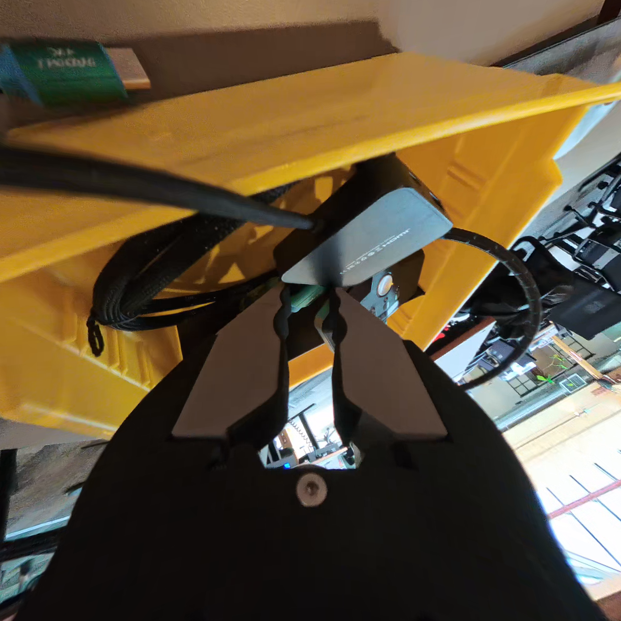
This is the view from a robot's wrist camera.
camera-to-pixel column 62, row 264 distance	0.100 meters
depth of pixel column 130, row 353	0.127 meters
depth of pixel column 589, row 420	4.770 meters
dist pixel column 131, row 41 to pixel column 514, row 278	1.906 meters
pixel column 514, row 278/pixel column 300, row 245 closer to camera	pixel column 300, row 245
